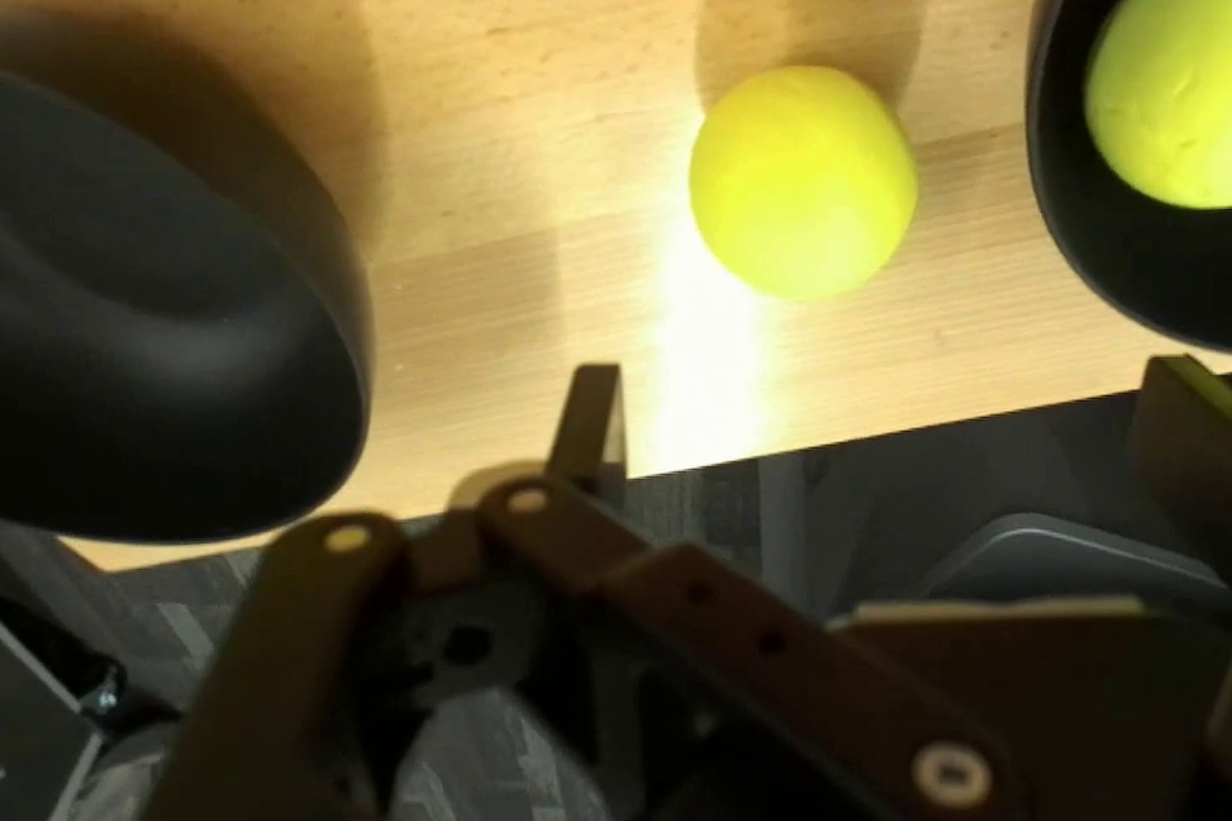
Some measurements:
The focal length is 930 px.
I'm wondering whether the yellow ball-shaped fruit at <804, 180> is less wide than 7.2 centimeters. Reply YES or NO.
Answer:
YES
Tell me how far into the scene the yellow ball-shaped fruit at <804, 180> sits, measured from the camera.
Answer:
21.7 centimeters
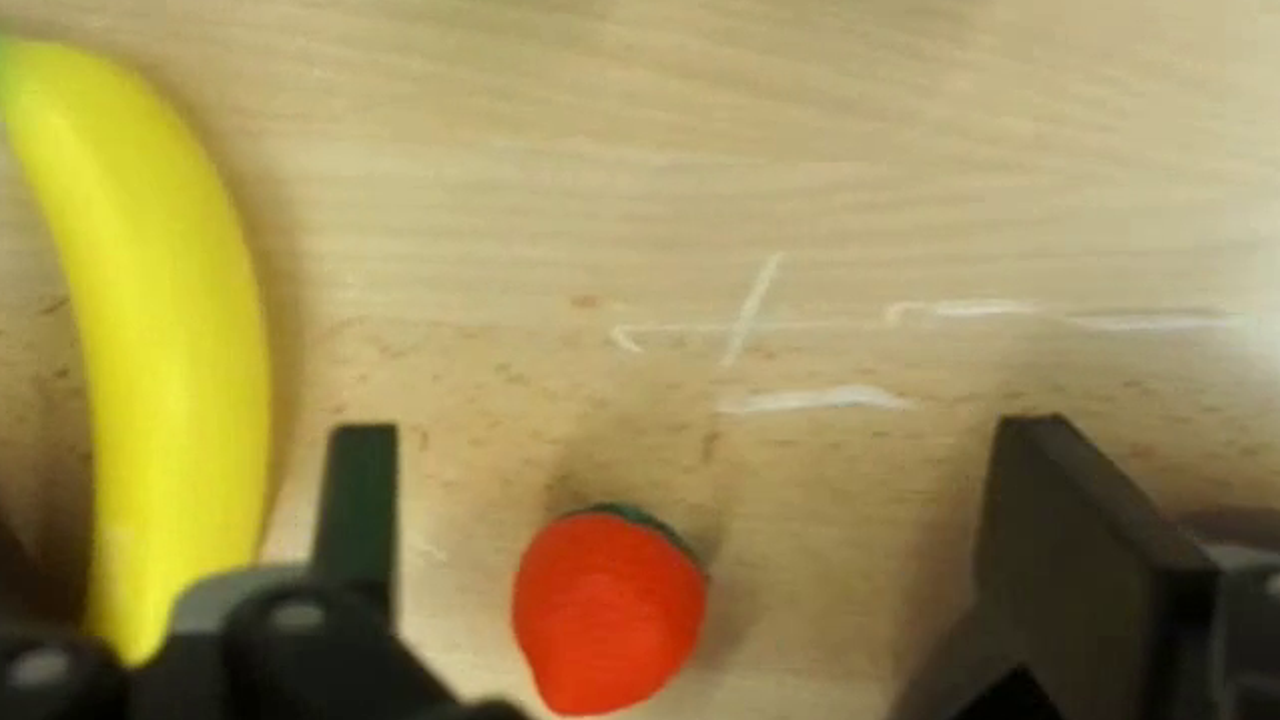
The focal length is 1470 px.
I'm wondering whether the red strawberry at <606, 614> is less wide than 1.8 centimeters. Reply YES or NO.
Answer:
NO
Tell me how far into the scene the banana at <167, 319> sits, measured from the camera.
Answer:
30.7 centimeters
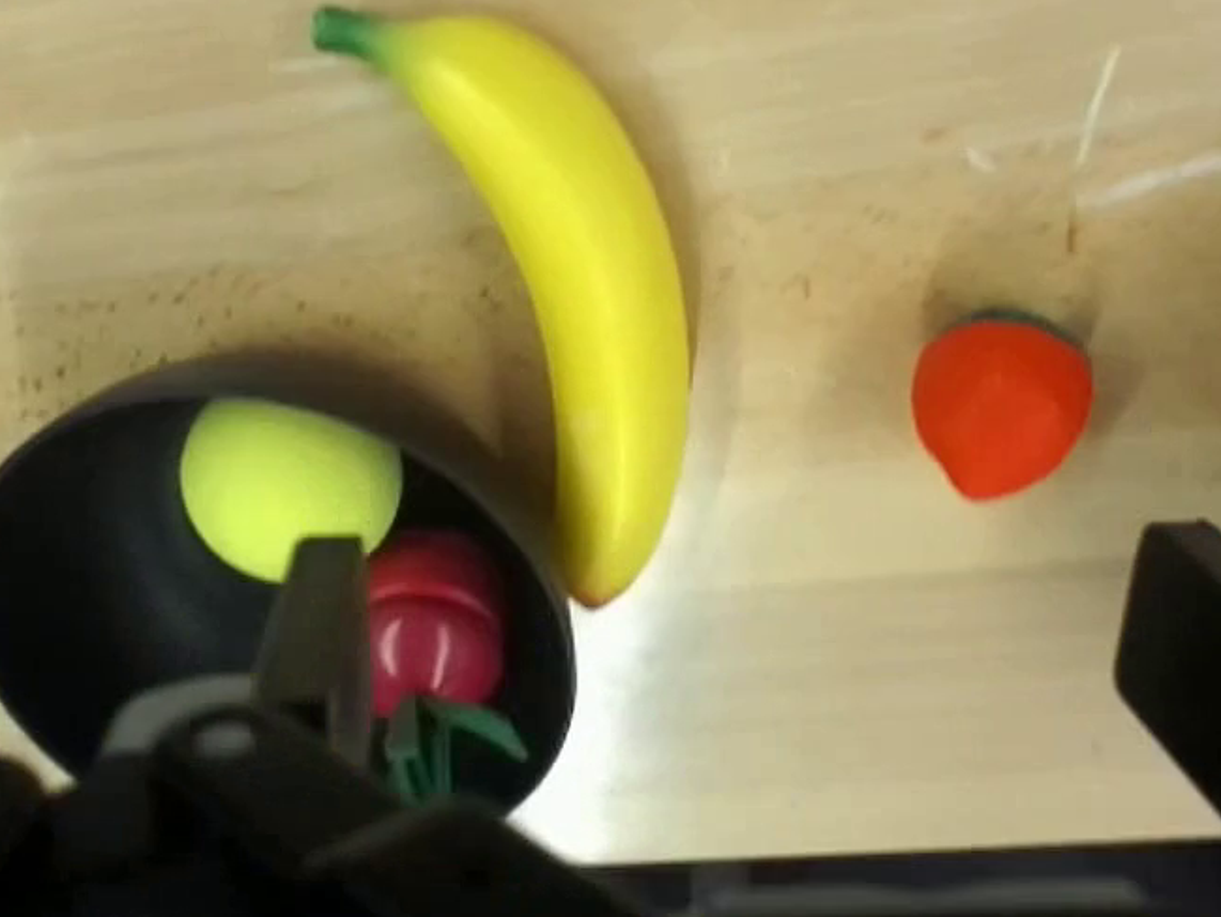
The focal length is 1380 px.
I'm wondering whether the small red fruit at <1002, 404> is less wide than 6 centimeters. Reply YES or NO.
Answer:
YES
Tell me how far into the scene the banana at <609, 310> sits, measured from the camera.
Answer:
33.3 centimeters
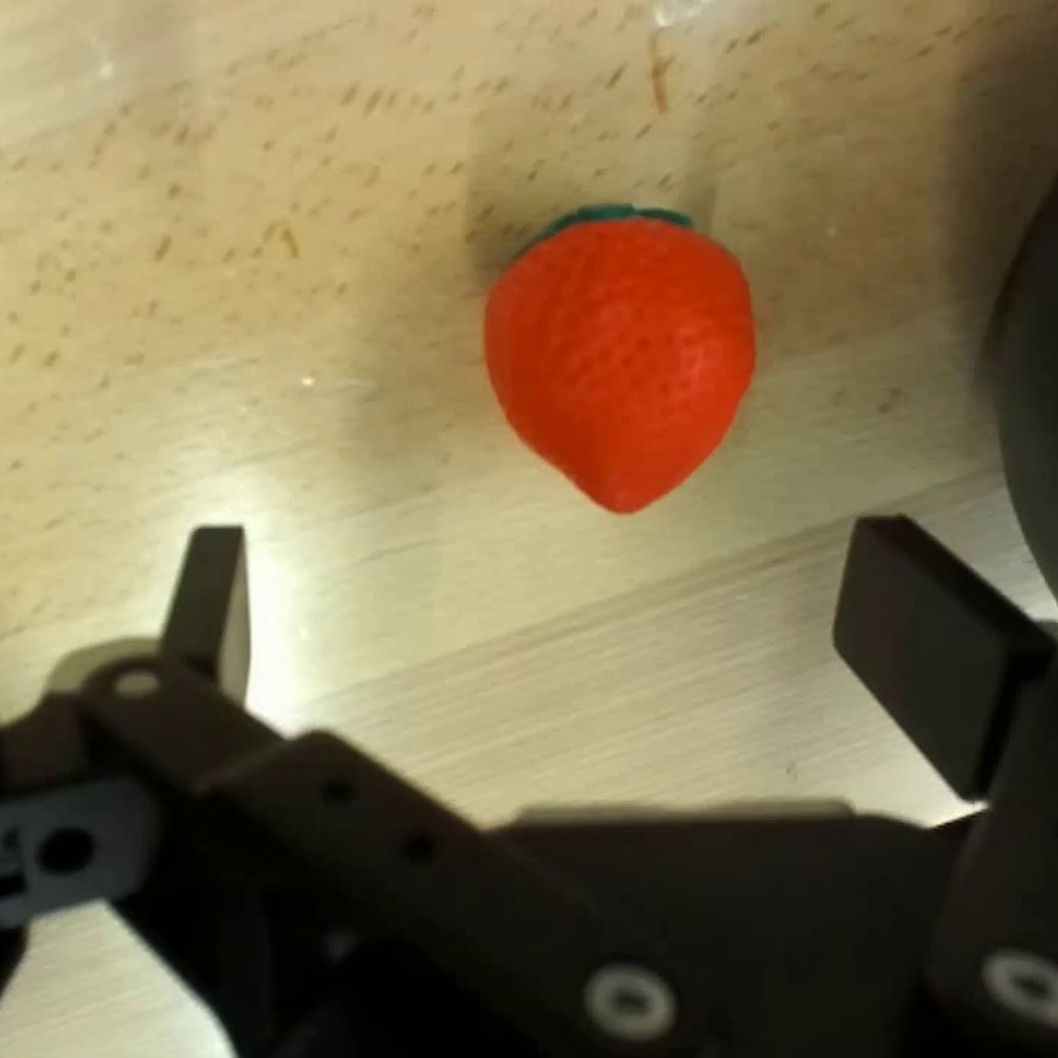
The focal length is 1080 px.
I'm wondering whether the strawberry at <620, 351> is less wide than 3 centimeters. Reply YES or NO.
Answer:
NO
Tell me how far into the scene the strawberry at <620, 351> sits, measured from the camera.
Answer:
16.2 centimeters
